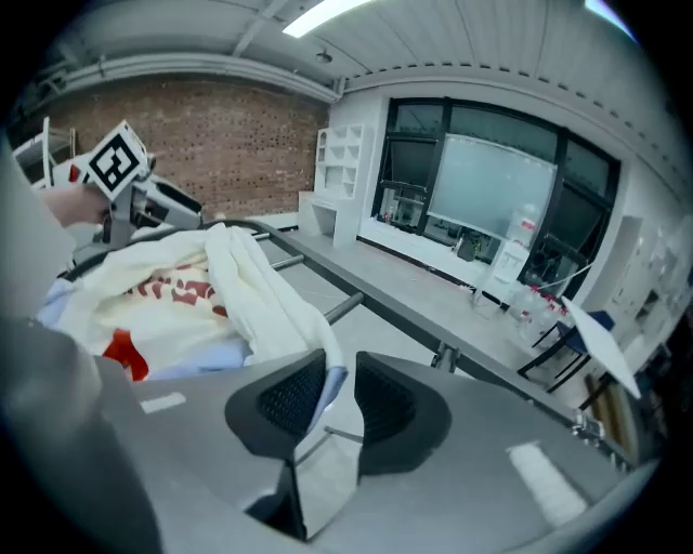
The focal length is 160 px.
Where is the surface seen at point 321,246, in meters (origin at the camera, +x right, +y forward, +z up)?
(-0.366, 2.540, 0.404)

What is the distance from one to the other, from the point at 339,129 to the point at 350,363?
10.252ft

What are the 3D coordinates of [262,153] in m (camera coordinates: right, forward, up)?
(-1.231, 1.989, 1.793)

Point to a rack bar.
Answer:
(402, 308)

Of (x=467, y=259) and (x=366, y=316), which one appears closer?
(x=366, y=316)

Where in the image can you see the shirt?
[271,304]

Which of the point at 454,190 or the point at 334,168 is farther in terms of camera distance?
the point at 334,168

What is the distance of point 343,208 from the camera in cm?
230.1

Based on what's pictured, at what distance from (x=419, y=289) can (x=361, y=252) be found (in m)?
1.059

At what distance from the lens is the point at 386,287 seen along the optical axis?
5.827ft

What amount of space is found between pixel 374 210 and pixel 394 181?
0.633 m

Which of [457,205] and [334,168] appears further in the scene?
[334,168]

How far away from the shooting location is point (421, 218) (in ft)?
7.805

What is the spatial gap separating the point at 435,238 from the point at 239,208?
3.091 metres

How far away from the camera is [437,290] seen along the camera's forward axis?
1.859 m

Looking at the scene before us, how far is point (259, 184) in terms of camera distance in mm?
2198

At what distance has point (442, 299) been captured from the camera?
5.627ft

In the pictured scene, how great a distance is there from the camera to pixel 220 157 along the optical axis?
159.7cm

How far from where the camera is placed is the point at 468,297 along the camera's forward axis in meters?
1.800
